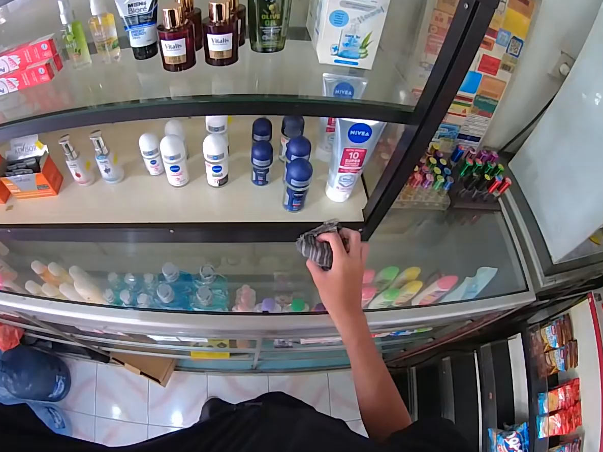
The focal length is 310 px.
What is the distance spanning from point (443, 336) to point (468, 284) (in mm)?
283

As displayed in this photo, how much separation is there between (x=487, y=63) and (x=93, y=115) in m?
0.78

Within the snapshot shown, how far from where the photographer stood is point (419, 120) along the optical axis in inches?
13.86

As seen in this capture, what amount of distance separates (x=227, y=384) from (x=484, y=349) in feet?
3.53

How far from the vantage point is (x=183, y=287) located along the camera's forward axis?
0.62 meters

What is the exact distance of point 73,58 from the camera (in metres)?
0.31

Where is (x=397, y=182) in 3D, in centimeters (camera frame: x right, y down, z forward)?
(14.1, -6.2, 43.8)

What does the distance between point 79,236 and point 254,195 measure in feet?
1.81

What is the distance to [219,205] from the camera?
53.0 centimetres

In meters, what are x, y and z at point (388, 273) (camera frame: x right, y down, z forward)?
(0.207, 0.111, 0.710)

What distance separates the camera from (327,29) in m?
0.34

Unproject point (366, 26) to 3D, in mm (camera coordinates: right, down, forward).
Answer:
(91, -254, 338)

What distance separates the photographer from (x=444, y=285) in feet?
2.22

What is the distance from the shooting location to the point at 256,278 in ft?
3.81

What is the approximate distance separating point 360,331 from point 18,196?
2.240 feet

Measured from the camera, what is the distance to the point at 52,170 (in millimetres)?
436

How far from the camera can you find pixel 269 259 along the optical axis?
119.0 centimetres
